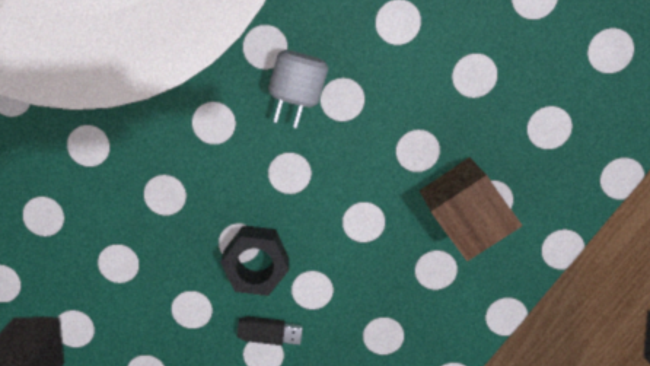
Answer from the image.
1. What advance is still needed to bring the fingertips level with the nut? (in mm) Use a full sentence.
Ignoring sideways offset, the nut is ahead of the fingertips along the gripper's axis by 305 mm.
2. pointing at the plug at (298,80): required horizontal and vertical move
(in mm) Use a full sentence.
Relative to where the gripper currently aims, the plug at (298,80) lies 5 mm to the left and 5 mm up.
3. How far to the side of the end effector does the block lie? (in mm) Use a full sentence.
The left/right gap between the gripper fingers and the block measures 98 mm to the right.
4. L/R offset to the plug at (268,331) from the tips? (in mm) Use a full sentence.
With respect to the gripper tips, the lateral displacement of the plug at (268,331) is 23 mm to the left.
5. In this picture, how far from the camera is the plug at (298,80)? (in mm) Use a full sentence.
The range from the camera to the plug at (298,80) is 404 mm.
